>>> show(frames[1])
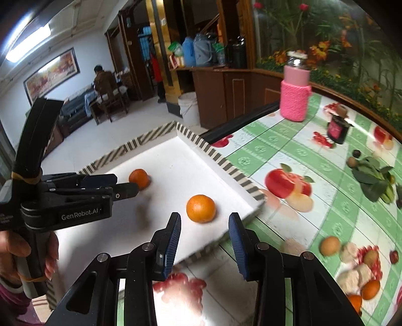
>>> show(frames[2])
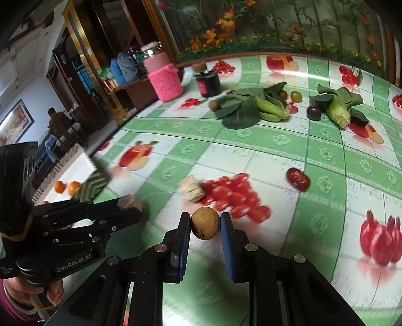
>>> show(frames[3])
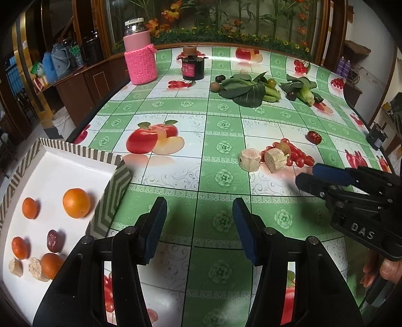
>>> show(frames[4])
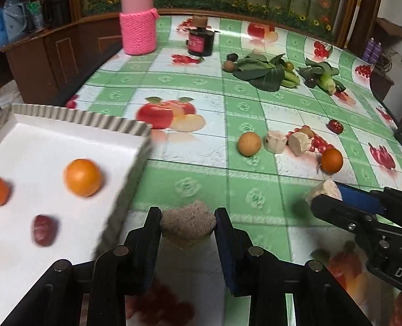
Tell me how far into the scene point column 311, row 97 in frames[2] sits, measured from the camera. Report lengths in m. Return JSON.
{"answer_m": 0.234}
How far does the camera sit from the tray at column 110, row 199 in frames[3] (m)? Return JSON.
{"answer_m": 0.134}
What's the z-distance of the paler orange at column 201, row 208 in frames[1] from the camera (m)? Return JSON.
{"answer_m": 0.168}
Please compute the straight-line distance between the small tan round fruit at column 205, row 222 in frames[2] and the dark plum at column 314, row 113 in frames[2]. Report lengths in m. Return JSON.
{"answer_m": 0.246}
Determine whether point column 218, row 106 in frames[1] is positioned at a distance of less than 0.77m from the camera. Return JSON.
{"answer": false}
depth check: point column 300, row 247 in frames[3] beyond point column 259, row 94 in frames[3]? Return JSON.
{"answer": false}
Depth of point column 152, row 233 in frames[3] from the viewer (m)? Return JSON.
{"answer_m": 0.080}
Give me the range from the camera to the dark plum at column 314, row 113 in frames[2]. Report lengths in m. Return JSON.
{"answer_m": 0.207}
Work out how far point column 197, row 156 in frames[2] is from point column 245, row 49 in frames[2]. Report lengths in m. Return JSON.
{"answer_m": 1.117}
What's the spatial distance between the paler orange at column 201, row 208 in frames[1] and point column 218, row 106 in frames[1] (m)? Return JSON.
{"answer_m": 1.443}
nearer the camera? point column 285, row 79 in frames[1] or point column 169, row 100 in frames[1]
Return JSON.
{"answer": "point column 285, row 79 in frames[1]"}
